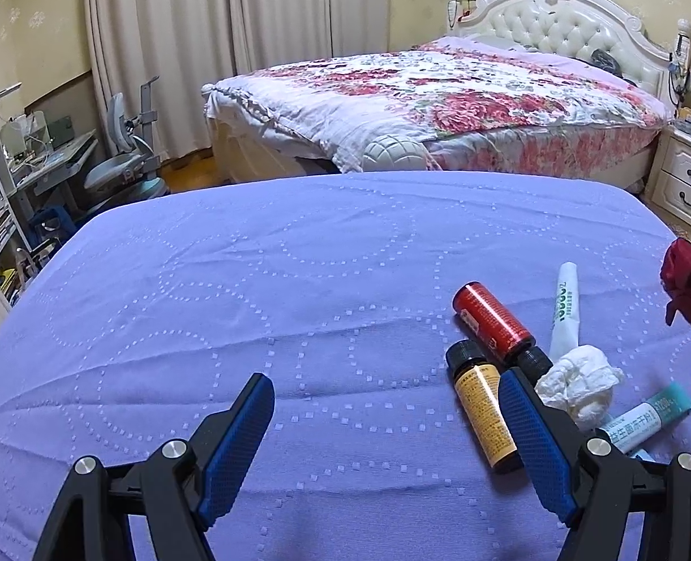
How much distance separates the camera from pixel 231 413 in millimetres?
89

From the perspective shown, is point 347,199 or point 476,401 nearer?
point 476,401

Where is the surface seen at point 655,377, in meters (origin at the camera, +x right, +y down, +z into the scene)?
(0.188, 0.060, 0.142)

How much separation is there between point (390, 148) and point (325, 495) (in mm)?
402

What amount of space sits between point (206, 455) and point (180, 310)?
7.54 inches

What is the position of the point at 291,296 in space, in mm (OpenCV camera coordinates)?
(-37, 11, 237)

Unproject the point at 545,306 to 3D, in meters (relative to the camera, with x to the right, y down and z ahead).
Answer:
(0.131, 0.017, 0.201)

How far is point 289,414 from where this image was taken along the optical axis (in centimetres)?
16.8

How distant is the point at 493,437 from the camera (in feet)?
0.417

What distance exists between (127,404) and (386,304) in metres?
0.182

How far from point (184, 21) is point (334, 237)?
261.1cm

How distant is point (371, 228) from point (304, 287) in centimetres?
8.5

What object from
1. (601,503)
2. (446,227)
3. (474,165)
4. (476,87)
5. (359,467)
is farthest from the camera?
(476,87)

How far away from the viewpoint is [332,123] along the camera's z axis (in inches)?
21.59

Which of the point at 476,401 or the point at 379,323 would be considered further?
the point at 379,323

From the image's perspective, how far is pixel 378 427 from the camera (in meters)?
0.158

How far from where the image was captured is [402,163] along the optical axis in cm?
42.4

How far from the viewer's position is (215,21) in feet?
6.072

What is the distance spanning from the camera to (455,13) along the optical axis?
2079 millimetres

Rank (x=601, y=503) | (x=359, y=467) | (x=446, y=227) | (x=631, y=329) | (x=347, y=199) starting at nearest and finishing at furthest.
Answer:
(x=601, y=503) → (x=359, y=467) → (x=631, y=329) → (x=446, y=227) → (x=347, y=199)

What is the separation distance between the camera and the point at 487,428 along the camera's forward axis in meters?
0.132

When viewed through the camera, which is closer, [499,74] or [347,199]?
[347,199]

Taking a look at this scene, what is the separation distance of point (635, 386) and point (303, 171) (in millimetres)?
659
